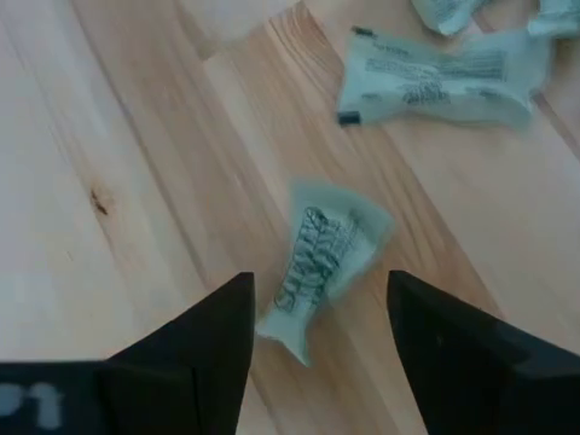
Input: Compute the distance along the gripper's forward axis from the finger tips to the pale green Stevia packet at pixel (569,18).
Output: 3.2 cm along the approach axis.
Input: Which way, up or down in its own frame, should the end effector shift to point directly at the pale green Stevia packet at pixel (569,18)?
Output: It's up.
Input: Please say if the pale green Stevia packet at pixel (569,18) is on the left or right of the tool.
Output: The answer is right.
